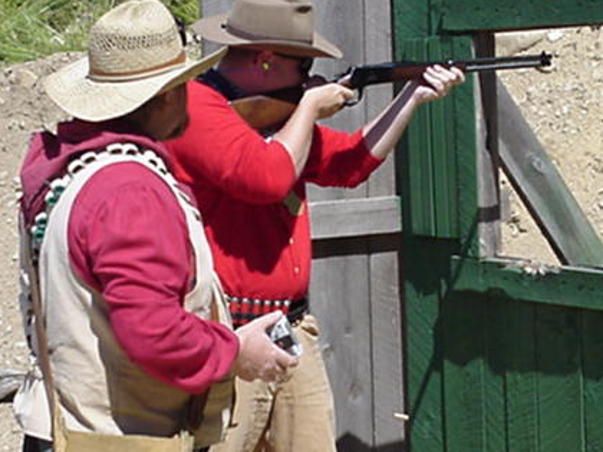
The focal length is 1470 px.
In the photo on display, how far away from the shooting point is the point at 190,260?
3.29 metres

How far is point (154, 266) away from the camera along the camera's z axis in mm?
3120

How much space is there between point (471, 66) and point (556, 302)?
2.51ft

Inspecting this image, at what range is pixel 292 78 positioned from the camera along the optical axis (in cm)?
443

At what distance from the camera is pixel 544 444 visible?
181 inches

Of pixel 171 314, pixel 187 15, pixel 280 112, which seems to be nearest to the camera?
pixel 171 314

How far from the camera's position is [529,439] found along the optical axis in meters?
4.66

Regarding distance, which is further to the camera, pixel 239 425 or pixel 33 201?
pixel 239 425

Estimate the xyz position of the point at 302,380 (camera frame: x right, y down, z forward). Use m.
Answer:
(0.00, 0.47, 4.48)

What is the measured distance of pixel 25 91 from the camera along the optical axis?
9.90 m

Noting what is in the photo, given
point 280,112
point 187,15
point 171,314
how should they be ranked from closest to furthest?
point 171,314 < point 280,112 < point 187,15

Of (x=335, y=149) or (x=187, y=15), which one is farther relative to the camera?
(x=187, y=15)

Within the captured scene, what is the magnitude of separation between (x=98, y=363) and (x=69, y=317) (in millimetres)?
120

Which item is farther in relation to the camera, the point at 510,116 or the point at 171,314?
the point at 510,116

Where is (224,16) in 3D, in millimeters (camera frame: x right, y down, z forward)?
(-240, -657, 4620)

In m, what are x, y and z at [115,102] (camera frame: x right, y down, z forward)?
(-0.41, -0.28, 3.30)

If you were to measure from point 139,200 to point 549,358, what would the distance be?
1.85 meters

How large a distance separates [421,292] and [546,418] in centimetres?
67

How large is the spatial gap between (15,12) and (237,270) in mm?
8082

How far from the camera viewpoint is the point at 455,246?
484 cm

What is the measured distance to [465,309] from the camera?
15.9 ft

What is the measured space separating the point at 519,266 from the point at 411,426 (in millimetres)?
852

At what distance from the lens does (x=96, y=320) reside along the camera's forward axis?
3258mm
